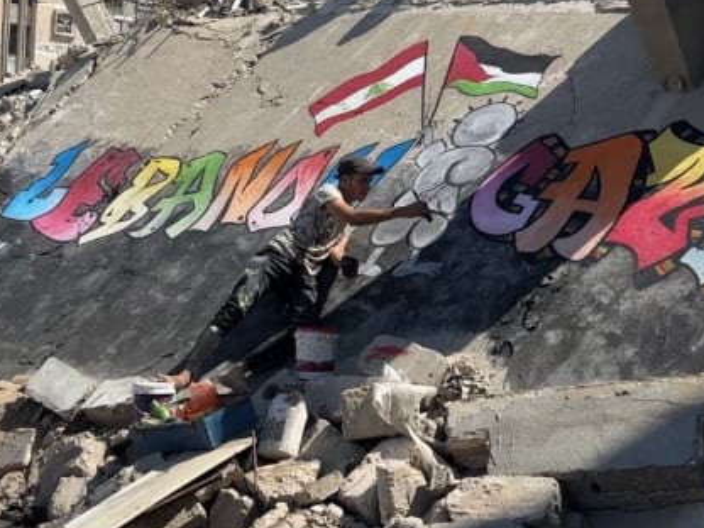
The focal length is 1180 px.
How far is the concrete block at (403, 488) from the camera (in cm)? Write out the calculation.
Edges: (389, 459), (389, 523)
Real size: about 26.1 cm
Apparent size = 523 - 459 = 64 px
Depth = focal length * real size / apparent size = 1180 * 26.1 / 64 = 481.2 cm
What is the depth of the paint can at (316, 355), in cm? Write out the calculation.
Edges: (312, 326), (312, 377)
Real size: about 26.6 cm
Apparent size = 377 - 326 = 51 px
Depth = focal length * real size / apparent size = 1180 * 26.6 / 51 = 615.5 cm
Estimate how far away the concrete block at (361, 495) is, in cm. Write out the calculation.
Edges: (370, 460), (369, 524)
Real size: about 26.8 cm
Apparent size = sqrt((370 - 369)^2 + (524 - 460)^2) = 64 px
Depth = focal length * real size / apparent size = 1180 * 26.8 / 64 = 494.1 cm
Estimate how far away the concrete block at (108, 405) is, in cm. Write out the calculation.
Edges: (77, 412), (136, 412)
Real size: about 31.5 cm
Apparent size = 136 - 77 = 59 px
Depth = focal length * real size / apparent size = 1180 * 31.5 / 59 = 630.0 cm
